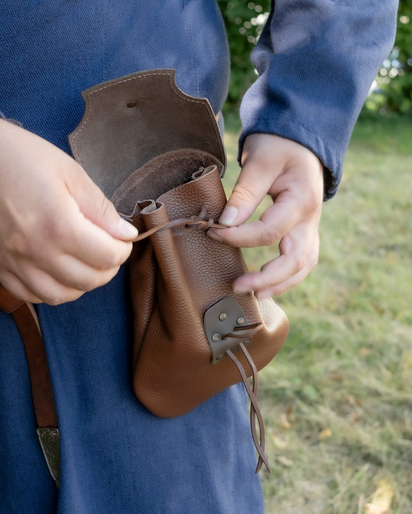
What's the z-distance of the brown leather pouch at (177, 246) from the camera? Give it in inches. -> 24.5 inches.
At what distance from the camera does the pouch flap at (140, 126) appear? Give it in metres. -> 0.634 metres.
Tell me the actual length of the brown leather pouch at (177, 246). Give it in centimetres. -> 36.5 centimetres.
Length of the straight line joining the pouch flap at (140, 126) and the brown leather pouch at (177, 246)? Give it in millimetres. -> 111 millimetres.
